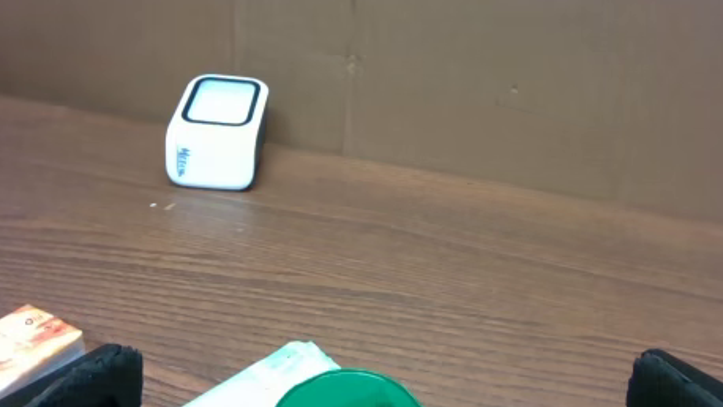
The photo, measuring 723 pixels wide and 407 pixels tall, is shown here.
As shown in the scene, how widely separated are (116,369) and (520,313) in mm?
361

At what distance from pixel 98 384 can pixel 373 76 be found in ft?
1.816

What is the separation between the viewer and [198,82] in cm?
57.7

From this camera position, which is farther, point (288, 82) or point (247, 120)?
point (288, 82)

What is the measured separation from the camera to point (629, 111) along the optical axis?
1.814 feet

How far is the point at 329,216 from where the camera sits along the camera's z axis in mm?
516

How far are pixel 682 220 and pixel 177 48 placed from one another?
0.650 metres

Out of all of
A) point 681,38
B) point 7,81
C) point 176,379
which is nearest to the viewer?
point 176,379

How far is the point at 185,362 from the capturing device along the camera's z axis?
1.098ft

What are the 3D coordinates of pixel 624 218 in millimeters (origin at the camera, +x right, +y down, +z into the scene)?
(300, 17, 568)

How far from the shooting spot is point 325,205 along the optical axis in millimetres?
535

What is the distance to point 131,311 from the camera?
0.372 m

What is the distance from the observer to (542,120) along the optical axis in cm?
58.0

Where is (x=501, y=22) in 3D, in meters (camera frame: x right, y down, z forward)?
(0.153, -0.198, 0.546)

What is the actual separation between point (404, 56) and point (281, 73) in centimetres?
15.6

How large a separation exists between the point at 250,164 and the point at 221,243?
0.344ft

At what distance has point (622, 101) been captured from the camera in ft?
1.806

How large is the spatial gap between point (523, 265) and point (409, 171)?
213mm

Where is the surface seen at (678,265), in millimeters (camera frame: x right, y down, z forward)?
(311, 61, 488)

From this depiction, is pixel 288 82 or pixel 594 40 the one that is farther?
pixel 288 82

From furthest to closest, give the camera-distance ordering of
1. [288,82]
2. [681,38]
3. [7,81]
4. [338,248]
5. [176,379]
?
[7,81]
[288,82]
[681,38]
[338,248]
[176,379]

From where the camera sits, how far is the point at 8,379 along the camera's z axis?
28.2cm

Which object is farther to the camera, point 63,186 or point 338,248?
point 63,186
